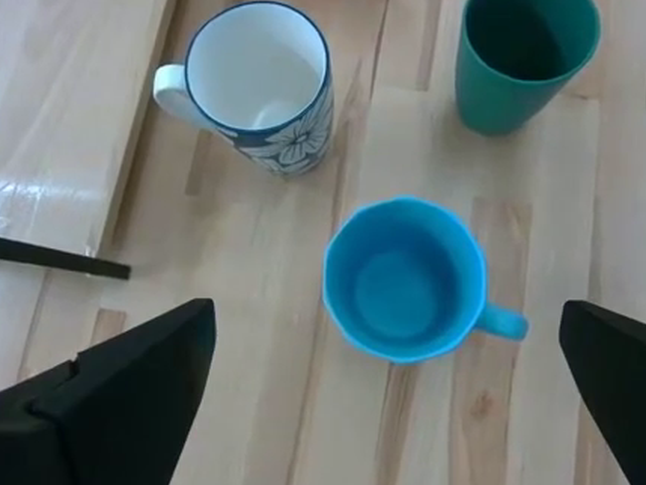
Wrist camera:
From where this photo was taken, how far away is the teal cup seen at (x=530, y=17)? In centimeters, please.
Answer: approximately 32 centimeters
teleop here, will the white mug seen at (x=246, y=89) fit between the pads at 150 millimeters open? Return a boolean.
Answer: true
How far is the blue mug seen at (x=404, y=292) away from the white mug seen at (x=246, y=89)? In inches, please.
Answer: approximately 7 inches
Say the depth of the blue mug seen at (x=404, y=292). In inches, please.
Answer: approximately 14 inches
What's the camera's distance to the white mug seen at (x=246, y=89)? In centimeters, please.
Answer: approximately 30 centimeters
